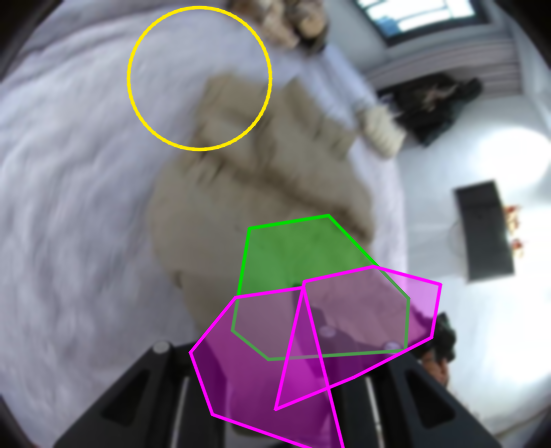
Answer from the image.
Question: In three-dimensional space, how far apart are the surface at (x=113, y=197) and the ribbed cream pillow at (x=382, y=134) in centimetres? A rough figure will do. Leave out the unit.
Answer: 94

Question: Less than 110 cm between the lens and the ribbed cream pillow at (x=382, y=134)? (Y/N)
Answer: Y

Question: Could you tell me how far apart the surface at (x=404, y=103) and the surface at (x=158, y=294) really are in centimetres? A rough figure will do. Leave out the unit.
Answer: 200

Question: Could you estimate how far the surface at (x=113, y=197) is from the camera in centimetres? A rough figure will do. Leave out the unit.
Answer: 19

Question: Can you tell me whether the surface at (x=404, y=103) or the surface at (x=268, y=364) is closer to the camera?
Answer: surface at (x=268, y=364)

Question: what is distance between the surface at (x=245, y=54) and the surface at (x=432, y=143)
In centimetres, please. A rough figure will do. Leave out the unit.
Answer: 188

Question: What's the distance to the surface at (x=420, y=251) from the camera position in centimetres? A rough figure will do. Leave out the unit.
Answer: 139

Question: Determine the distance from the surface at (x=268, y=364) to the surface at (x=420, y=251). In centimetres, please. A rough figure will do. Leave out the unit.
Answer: 175

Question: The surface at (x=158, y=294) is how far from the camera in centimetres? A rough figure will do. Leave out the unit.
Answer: 21

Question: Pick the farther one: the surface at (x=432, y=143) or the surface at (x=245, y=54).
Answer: surface at (x=432, y=143)

